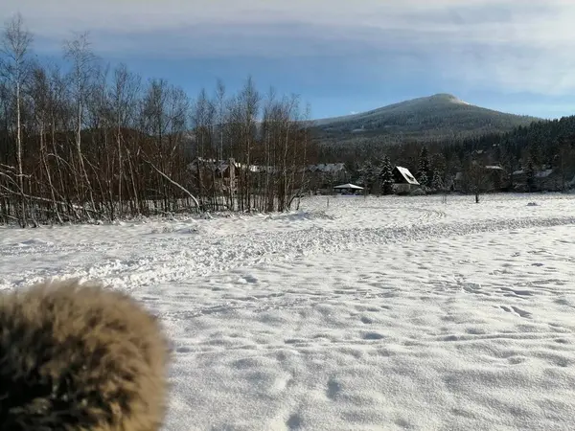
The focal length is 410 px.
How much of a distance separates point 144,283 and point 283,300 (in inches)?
124

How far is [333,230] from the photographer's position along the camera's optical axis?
18.9m

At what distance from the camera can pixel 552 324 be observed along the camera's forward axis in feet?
16.1

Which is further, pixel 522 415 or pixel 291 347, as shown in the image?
pixel 291 347

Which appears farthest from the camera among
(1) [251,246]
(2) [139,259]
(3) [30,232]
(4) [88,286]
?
(3) [30,232]

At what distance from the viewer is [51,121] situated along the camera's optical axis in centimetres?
2358

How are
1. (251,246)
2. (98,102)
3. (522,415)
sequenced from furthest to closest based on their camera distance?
(98,102) > (251,246) > (522,415)

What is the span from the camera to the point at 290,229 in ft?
65.3

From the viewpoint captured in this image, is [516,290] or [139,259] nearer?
[516,290]

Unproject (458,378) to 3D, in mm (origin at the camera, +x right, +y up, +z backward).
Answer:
(1462, -1396, -3514)

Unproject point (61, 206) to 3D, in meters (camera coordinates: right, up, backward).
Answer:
(-13.26, 0.53, -24.16)

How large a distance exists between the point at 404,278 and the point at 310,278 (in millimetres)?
1827

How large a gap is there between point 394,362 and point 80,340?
10.4 feet

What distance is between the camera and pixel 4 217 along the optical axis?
2344 centimetres

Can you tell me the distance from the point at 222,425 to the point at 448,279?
19.6ft

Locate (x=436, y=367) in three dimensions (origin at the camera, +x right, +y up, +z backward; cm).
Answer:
(136, -138, -374)

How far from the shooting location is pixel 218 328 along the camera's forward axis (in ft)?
16.9

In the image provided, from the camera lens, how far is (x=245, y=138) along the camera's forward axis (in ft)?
101

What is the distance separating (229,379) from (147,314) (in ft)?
7.17

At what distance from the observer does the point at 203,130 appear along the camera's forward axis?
35125 millimetres

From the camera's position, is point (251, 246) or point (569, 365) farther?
point (251, 246)

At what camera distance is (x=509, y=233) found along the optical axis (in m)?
16.0

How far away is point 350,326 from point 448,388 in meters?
1.80
